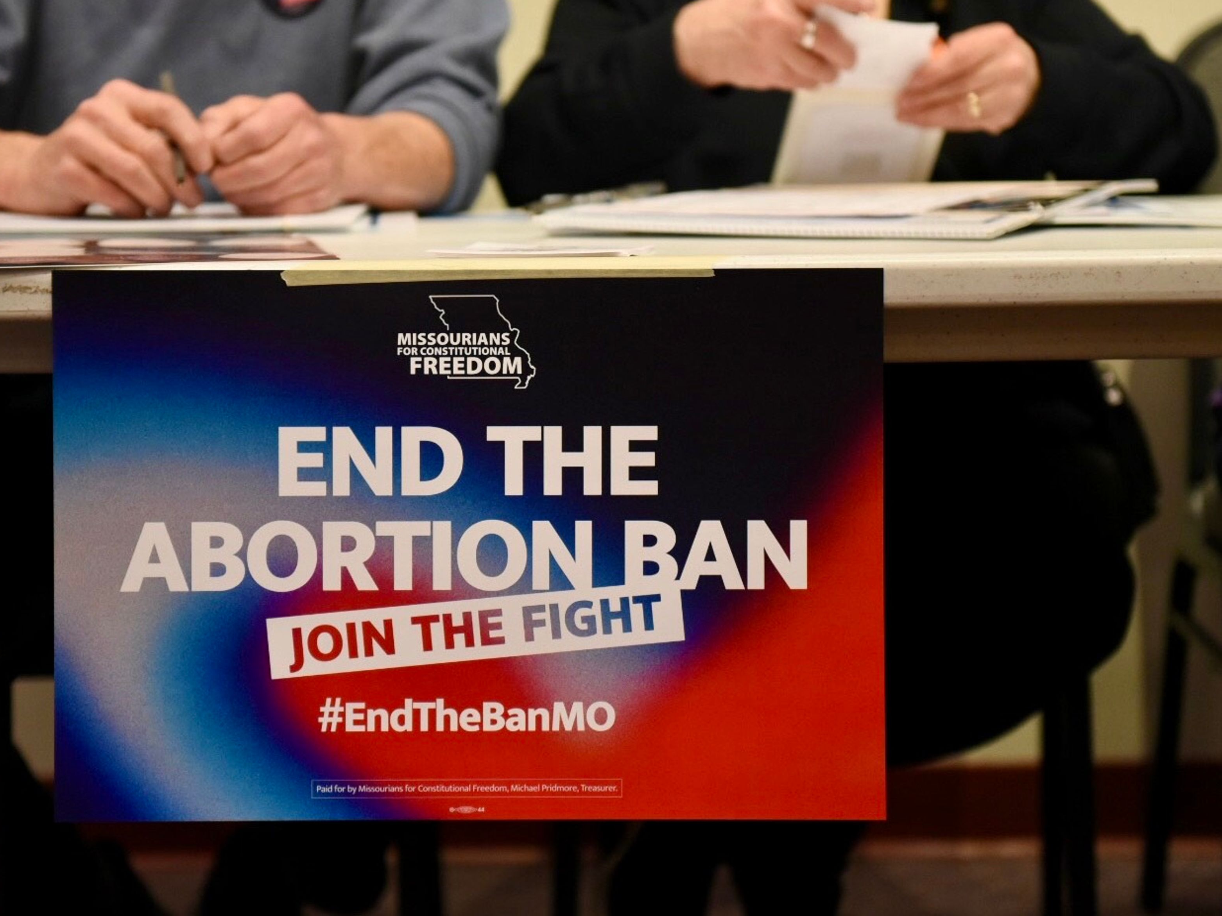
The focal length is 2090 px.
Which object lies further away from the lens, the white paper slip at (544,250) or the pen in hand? That's the pen in hand.
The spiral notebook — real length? It measures roughly 33.7 centimetres.
